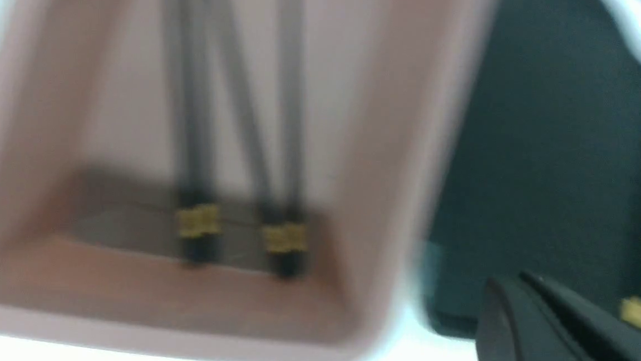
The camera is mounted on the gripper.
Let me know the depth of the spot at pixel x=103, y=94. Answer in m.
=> 0.34
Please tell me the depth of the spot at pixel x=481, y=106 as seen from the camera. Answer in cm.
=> 40
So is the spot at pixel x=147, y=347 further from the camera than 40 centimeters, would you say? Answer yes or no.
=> No
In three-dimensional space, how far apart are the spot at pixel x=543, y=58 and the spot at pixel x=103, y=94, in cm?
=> 33
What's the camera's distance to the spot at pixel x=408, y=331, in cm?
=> 38
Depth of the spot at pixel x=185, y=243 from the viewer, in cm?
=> 35
